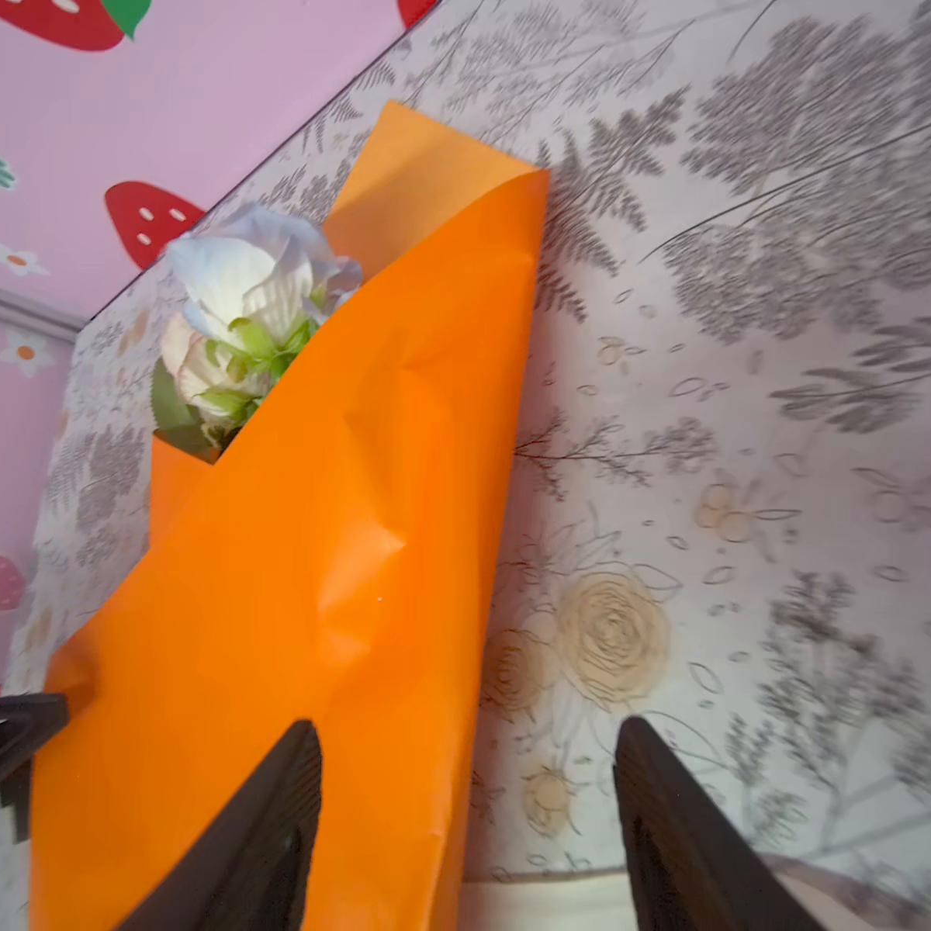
How far do I shift left or right to line up with the orange paper at <303, 596>?
Answer:
Roughly 62mm to the left.
Question for the scene: gripper goes 240mm ahead in its facing direction — is the orange paper at <303, 596> still beyond it?
Answer:
No.
